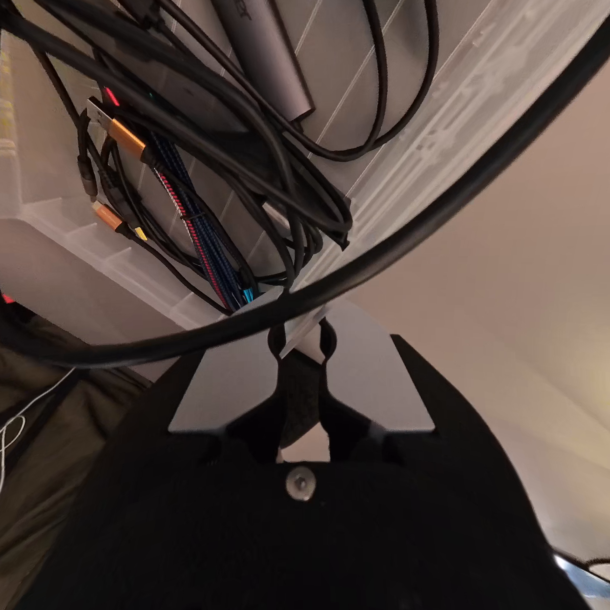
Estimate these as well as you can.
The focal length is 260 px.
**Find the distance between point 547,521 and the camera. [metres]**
about 0.301 metres

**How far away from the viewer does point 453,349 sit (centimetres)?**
about 21.3 centimetres

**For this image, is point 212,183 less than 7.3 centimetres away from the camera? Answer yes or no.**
no

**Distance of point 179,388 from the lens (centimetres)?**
about 7.4 centimetres

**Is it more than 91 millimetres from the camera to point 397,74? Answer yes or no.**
yes

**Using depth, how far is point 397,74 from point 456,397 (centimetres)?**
about 16.0 centimetres

